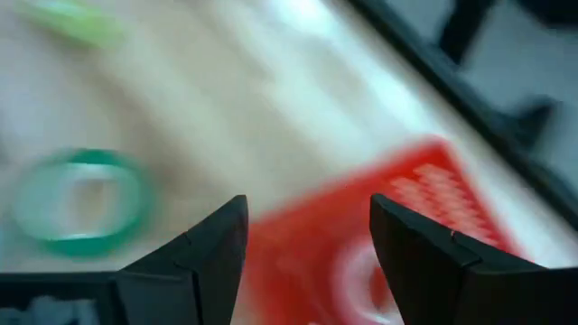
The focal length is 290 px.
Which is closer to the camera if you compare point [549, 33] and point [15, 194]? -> Point [15, 194].
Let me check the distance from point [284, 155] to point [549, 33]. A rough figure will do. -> 33 cm.
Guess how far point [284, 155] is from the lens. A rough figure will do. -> 22 cm.
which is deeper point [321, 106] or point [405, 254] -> Point [321, 106].
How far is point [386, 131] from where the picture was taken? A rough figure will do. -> 25 cm.
